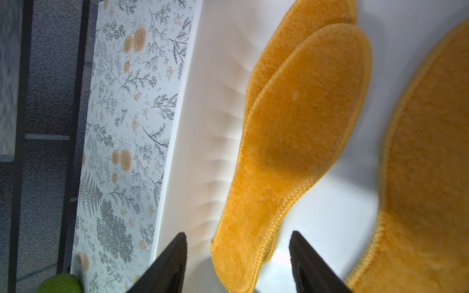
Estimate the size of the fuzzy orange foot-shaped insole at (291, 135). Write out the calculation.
Real span: about 22.2 cm
Opposite edges: (212, 260), (359, 29)
Apparent span = sqrt((359 - 212)^2 + (260 - 29)^2) = 274 px
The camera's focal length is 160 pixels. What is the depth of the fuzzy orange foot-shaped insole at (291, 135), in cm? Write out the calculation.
Depth = focal length * real span / apparent span = 160 * 22.2 / 274 = 13.0 cm
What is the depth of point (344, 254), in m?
0.126
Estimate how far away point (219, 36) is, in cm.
12.8
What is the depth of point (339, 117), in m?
0.113
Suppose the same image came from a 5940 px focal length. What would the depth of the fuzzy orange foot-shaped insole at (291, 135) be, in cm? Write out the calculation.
Depth = focal length * real span / apparent span = 5940 * 22.2 / 274 = 481.3 cm
